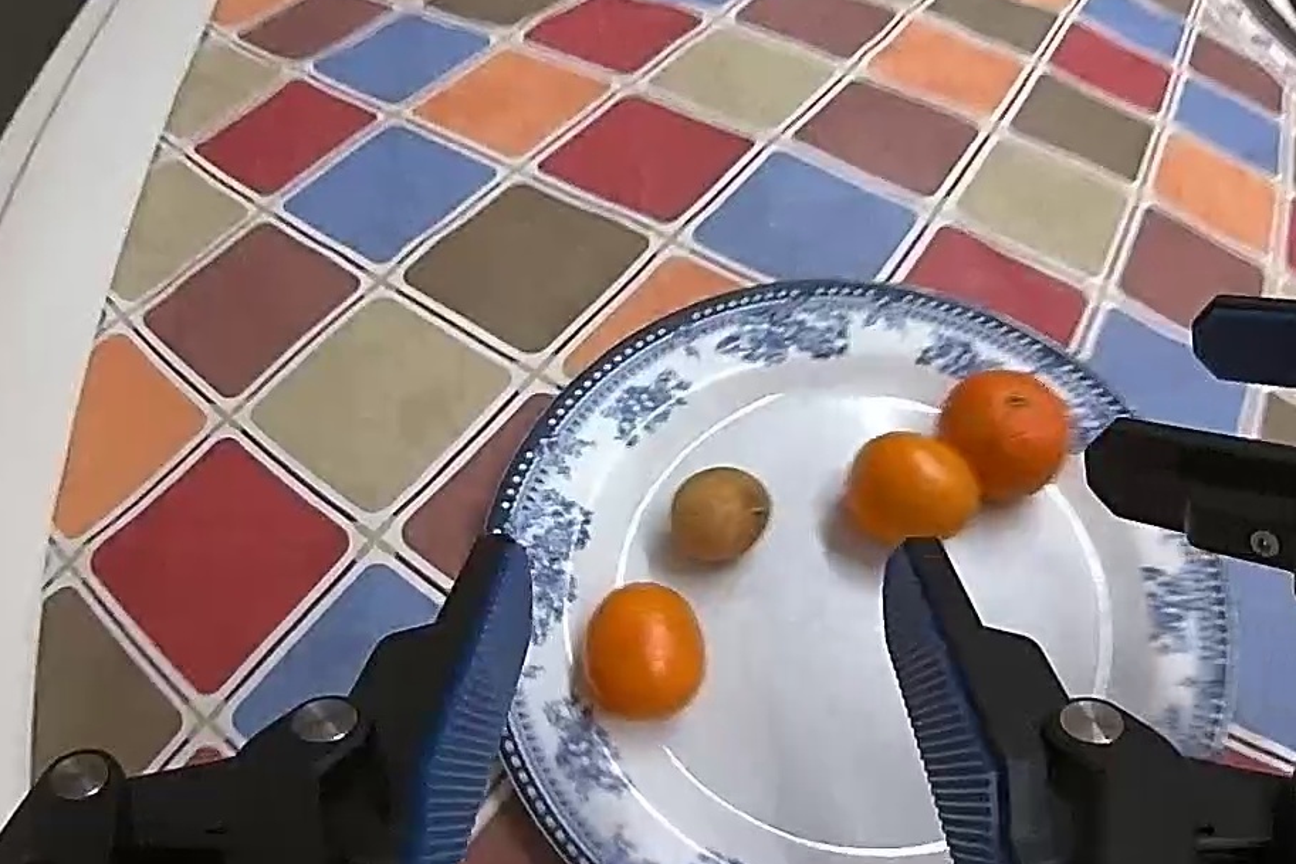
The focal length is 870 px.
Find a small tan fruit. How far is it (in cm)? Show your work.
Position in the image: (720, 508)
Opposite edges: (670, 515), (770, 515)
Apparent span = 770 - 670 = 100 px
True span ~ 2.7 cm
Depth = focal length * true span / apparent span = 870 * 2.7 / 100 = 23.5 cm
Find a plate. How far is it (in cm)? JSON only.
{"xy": [760, 827], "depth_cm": 19.1}
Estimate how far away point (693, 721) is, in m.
0.211
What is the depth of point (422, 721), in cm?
8.2
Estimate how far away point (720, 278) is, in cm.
31.6
